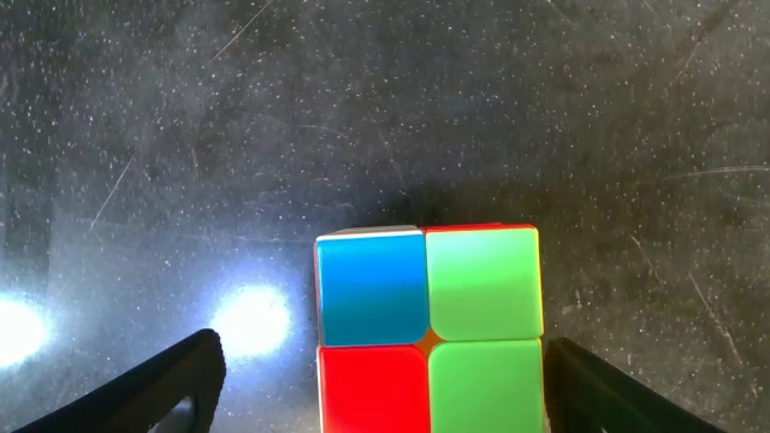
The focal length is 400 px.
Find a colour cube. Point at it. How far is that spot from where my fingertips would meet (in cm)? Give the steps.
Where the fingertips would meet: pixel (384, 341), depth ≈ 9.9 cm
Colour cube: pixel (428, 294), depth ≈ 8.7 cm
Ahead = object depth - fingertip depth = 8.7 - 9.9 = -1.2 cm
Right of the fingertips ≈ 1.0 cm
Down from the fingertips ≈ -1.4 cm
Straight-line distance = √(ahead² + right² + down²) = √((-1.2)² + 1.0² + (-1.4)²) = 2.1 cm
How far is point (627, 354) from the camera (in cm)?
13.3
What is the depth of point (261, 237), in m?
0.139
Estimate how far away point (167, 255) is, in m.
0.141
